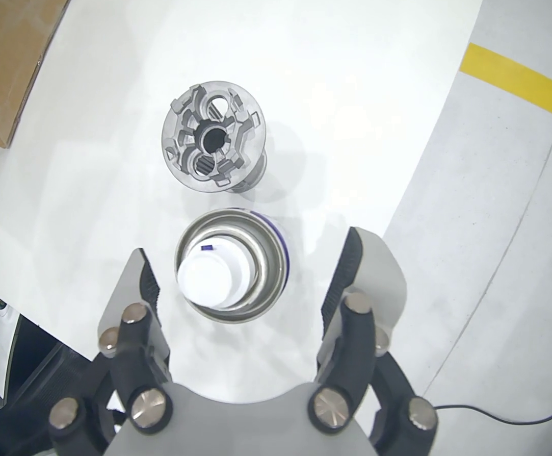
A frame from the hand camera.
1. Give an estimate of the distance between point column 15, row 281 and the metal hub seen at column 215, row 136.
About 27.2 cm
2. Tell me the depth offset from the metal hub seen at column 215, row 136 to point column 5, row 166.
About 8.4 cm
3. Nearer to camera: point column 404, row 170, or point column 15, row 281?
Point column 404, row 170
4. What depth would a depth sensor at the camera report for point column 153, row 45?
About 19.0 cm
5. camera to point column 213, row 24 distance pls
About 18.4 cm
